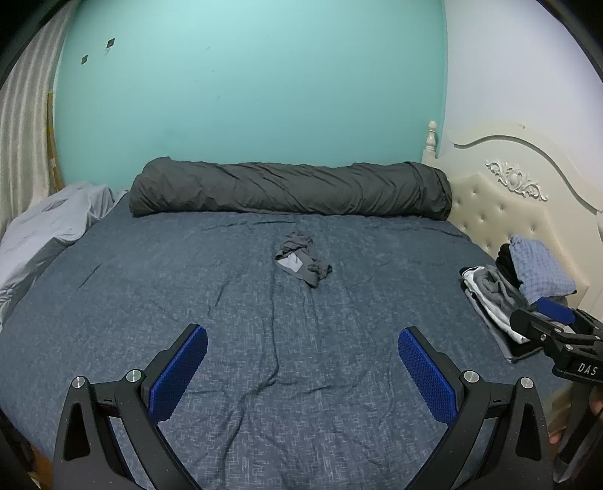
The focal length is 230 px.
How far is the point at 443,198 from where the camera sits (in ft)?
3.426

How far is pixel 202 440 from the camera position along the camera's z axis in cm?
27.7

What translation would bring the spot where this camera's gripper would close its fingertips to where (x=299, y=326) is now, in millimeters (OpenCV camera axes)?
(-5, 133, 412)

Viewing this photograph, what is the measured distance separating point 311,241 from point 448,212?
823 millimetres

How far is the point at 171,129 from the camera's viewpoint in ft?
3.460

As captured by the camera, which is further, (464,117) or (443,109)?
(443,109)

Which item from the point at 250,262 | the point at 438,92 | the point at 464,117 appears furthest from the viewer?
the point at 438,92

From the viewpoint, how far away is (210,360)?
0.433 metres

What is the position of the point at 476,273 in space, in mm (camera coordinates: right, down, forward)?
(576, 55, 606)

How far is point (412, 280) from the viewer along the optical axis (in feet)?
2.366

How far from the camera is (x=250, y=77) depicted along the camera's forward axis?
97.5cm

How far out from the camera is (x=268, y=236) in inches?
35.59

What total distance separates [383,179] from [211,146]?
0.978 m

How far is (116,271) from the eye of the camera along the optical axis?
61.3 cm

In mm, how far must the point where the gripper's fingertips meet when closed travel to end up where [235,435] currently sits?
347

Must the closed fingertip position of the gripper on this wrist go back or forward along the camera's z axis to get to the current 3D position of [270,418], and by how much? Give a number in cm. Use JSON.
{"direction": "forward", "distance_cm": 21.4}

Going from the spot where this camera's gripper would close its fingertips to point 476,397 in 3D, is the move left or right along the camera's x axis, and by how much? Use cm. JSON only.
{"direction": "right", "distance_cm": 5.9}

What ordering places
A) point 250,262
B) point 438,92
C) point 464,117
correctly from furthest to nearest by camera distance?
point 438,92
point 464,117
point 250,262

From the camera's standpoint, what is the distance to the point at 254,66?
94.0cm

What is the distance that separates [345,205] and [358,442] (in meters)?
0.989

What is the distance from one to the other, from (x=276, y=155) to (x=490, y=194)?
1148mm

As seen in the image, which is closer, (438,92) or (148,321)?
(148,321)

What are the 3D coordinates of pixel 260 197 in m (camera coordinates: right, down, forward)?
(-0.194, -0.277, 1.044)

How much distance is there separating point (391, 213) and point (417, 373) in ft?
3.819

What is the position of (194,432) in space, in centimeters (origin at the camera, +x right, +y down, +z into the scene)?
(-19.0, 31.0, 28.6)

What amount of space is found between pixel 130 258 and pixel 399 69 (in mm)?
1706

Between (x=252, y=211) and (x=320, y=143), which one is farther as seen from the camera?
(x=320, y=143)
